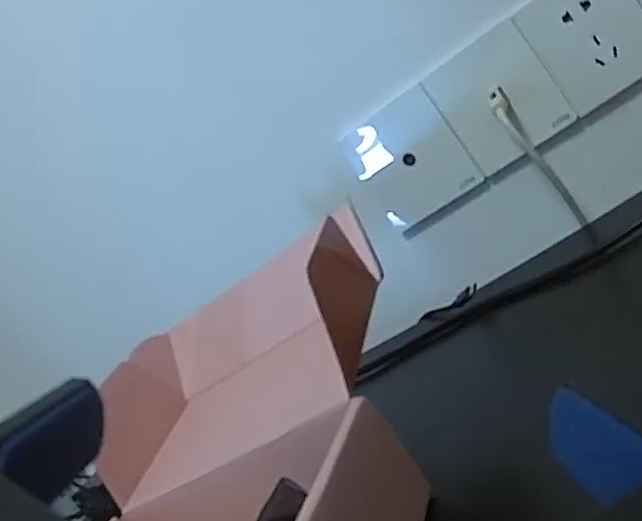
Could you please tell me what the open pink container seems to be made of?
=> It seems to be made of thin cardboard.
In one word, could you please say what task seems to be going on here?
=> Packing
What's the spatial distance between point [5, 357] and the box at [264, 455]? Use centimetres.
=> 62.2 cm
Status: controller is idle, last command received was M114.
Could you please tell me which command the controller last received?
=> It was M114.
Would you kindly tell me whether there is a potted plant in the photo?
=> No, there isn't.
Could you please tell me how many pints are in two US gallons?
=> There are 16 US pints in two US gallons.
